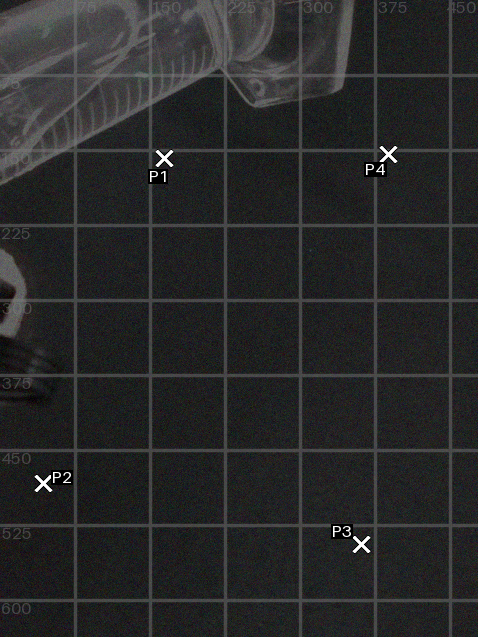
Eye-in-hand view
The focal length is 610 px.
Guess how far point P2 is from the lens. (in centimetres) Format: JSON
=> {"estimate_cm": 22.9}
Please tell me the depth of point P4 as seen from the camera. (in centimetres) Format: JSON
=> {"estimate_cm": 28.6}
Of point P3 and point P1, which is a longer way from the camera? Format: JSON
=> {"estimate": "point P1"}
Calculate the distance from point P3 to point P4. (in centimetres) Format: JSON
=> {"estimate_cm": 17.2}
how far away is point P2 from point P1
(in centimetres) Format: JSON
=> {"estimate_cm": 14.6}
